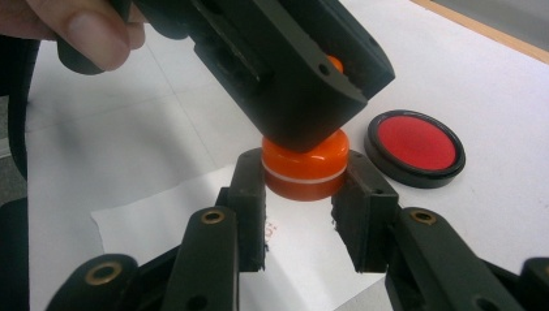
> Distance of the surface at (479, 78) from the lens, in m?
0.290 m
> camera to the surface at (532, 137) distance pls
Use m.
0.233 m
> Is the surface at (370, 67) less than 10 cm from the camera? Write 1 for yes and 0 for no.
1
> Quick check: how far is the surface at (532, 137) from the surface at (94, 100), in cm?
36.0 cm
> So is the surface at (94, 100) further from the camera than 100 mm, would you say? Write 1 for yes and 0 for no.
1
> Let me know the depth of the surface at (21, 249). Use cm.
23.4 cm
